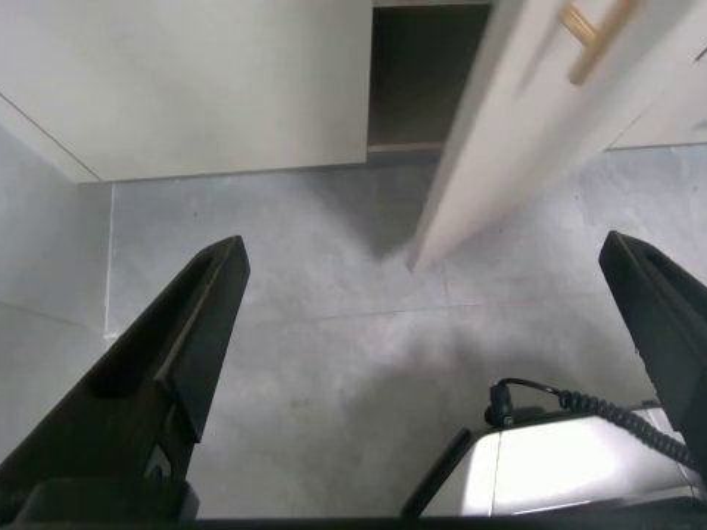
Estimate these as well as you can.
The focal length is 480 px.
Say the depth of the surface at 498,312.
Estimated at 79.2 cm.
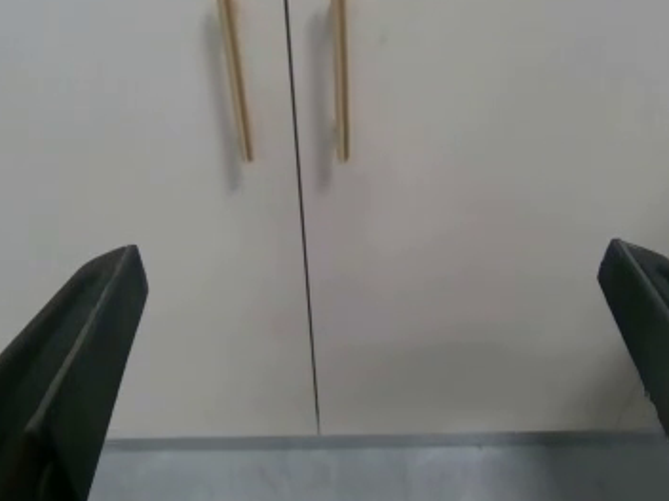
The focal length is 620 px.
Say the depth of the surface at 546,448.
Estimated at 91.6 cm.
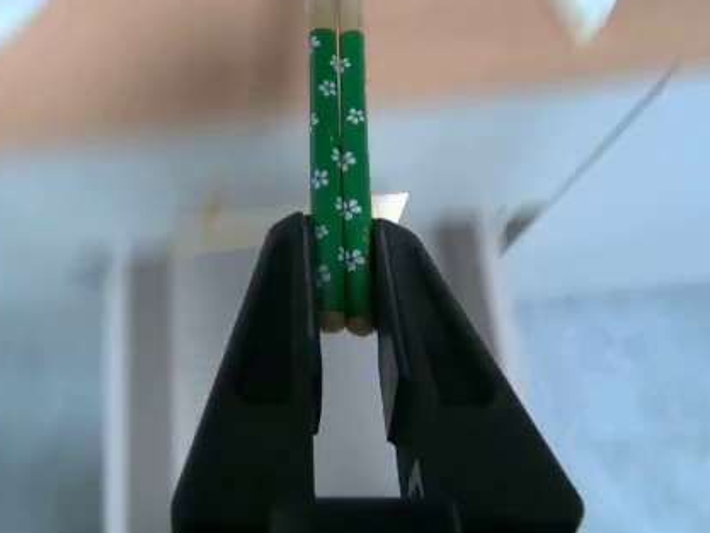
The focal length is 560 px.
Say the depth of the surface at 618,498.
Estimated at 91.9 cm.
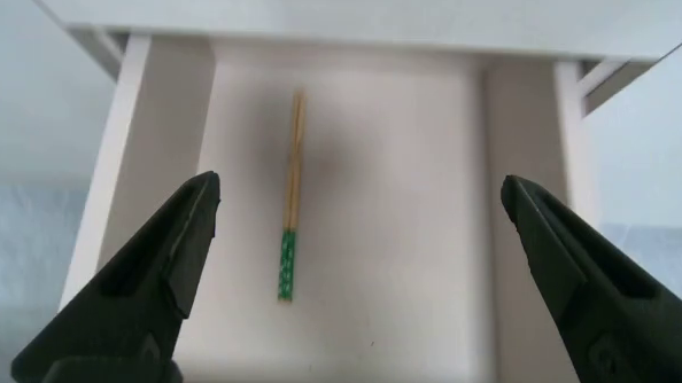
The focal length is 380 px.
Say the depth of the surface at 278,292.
Estimated at 39.0 cm.
